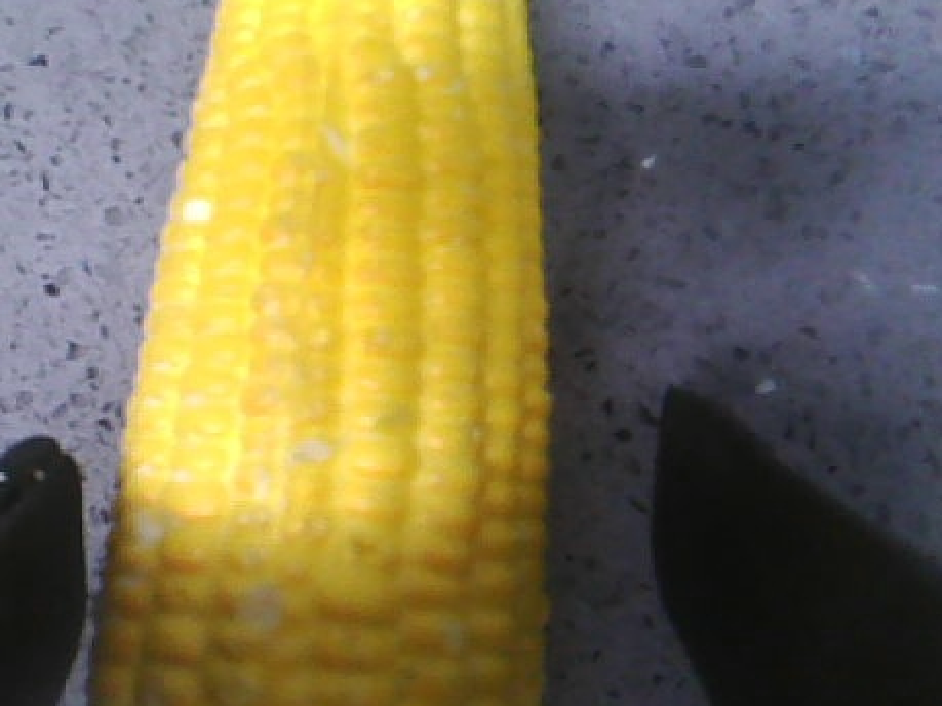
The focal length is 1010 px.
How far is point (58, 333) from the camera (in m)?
0.157
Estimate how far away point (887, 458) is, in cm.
14.5
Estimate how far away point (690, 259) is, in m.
0.154
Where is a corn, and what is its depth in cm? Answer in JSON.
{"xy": [327, 565], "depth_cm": 10.4}
